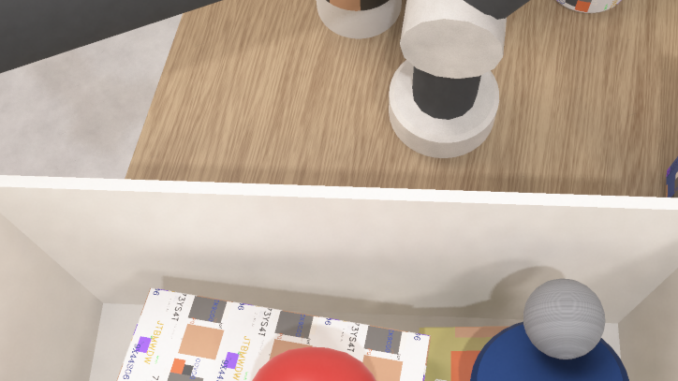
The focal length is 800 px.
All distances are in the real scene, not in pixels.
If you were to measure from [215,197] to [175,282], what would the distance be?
16.0 centimetres

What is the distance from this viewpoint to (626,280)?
49.6 centimetres

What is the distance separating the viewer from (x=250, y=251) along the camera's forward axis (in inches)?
19.09

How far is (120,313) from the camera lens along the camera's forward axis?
2.000 feet

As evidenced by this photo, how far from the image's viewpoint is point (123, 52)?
1.81 m

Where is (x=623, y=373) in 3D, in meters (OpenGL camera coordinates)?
(0.152, -0.098, -0.424)

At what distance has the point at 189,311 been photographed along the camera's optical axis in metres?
0.48

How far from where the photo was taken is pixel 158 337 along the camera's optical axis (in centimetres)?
46.8

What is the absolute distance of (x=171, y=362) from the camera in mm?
459

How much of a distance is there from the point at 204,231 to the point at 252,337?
0.07 m

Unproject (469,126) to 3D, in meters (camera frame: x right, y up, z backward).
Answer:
(0.102, 0.050, -0.625)

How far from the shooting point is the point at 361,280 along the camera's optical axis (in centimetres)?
52.6

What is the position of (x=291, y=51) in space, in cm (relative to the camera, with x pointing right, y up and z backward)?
(-4.1, 12.2, -70.2)

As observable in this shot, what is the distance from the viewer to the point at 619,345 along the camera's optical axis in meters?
0.58
